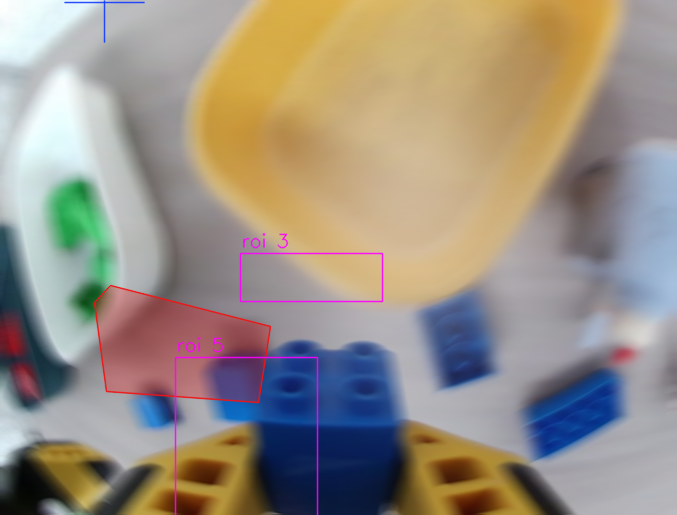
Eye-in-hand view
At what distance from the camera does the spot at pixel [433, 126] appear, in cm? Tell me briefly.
Roughly 18.3 centimeters.
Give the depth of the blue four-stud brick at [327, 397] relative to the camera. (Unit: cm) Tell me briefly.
Close to 7.1 centimeters.
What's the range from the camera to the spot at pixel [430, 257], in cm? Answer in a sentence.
I'd say 18.7 centimeters.
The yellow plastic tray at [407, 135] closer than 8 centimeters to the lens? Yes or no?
no
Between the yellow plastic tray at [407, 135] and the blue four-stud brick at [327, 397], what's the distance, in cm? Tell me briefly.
About 15.8 centimeters, straight-line.
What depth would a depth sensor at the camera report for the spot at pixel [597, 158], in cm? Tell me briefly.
About 15.8 centimeters from the camera.
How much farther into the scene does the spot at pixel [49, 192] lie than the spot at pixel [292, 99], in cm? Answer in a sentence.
The spot at pixel [49, 192] sits 7.9 centimeters further back.
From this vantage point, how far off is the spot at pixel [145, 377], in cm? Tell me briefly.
26.8 centimeters, roughly.
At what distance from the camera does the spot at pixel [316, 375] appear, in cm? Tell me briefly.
Maybe 7.9 centimeters.
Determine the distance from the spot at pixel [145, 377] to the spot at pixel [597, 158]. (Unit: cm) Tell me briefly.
Straight line: 37.8 centimeters.
